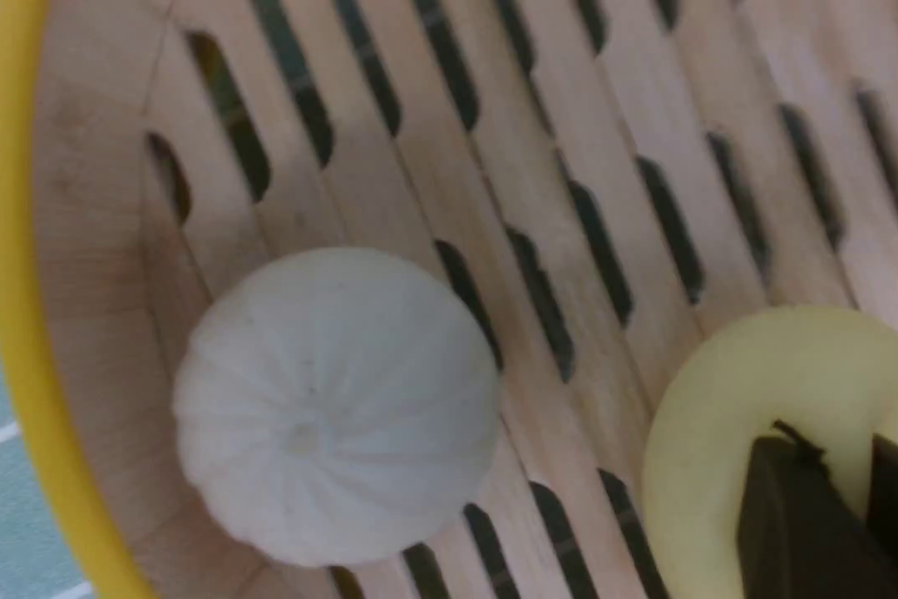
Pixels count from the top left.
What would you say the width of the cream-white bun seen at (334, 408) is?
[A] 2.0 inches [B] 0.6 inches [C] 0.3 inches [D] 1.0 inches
[A] 2.0 inches
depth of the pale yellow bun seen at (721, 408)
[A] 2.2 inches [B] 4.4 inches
[B] 4.4 inches
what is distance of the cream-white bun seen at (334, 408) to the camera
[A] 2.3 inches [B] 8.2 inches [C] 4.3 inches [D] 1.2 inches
[C] 4.3 inches
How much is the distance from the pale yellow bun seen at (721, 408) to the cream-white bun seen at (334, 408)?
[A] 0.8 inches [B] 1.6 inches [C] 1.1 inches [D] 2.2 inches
[D] 2.2 inches
